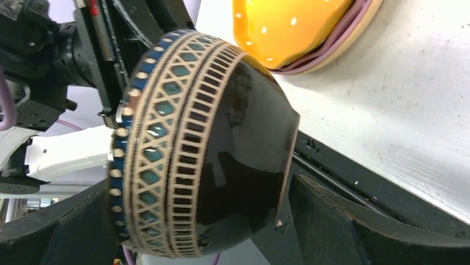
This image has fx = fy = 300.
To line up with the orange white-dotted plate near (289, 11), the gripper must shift right.
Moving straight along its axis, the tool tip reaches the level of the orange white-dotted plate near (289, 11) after 22.7 cm.
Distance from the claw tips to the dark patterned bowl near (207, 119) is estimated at 5.6 cm.
